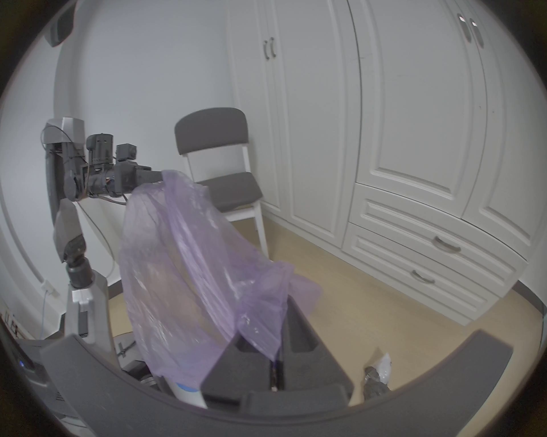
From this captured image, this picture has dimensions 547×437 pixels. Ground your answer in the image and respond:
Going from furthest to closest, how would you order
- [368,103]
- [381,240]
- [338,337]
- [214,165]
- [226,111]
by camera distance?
[214,165], [226,111], [381,240], [338,337], [368,103]

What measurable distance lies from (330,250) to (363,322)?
0.412 metres

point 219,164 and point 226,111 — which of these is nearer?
point 226,111

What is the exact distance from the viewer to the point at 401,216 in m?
0.418

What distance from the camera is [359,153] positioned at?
0.454m

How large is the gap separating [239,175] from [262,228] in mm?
338

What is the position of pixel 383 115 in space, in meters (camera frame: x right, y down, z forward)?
(0.341, -0.319, 0.329)

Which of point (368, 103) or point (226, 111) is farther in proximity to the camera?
point (226, 111)

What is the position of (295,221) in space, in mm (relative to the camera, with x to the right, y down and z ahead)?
(140, 15, 910)

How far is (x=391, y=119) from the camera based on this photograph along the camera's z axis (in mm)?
317

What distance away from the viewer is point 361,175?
0.484m

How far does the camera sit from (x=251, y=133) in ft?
2.729

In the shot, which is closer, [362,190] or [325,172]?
[362,190]

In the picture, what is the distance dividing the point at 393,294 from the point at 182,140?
129.5 centimetres

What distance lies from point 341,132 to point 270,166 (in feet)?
1.558

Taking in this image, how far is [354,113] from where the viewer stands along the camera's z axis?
1.289 ft

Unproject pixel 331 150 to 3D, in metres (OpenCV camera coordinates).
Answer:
(0.232, -0.273, 0.527)

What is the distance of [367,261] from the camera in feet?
2.010

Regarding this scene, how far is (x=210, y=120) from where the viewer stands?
629 millimetres

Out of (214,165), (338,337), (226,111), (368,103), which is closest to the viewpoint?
(368,103)

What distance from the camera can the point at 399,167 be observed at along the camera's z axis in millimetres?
367

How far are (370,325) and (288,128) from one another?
3.060ft

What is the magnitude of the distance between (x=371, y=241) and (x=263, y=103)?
85.1cm
